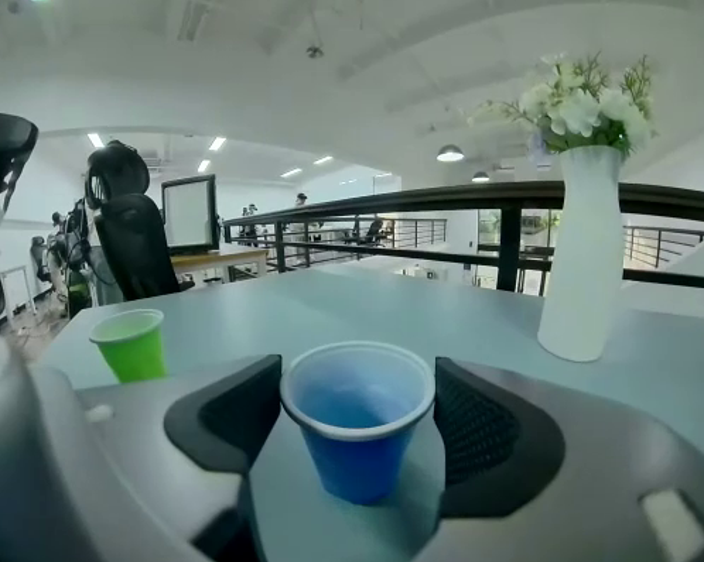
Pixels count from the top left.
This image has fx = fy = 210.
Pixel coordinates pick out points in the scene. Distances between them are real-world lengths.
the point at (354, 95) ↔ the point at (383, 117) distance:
1052 millimetres
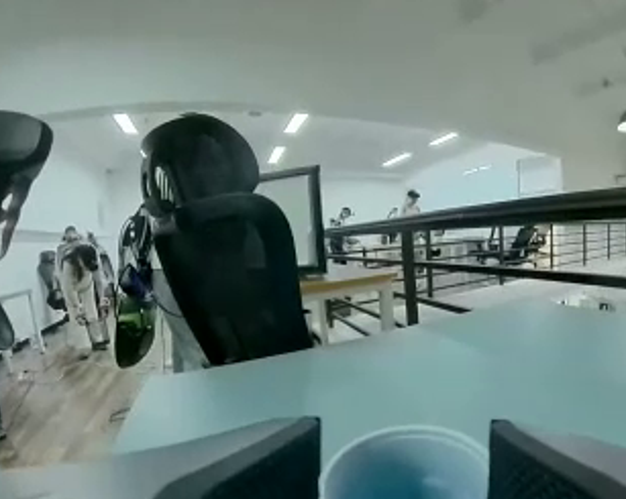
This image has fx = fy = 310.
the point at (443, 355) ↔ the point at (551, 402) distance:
186 millimetres
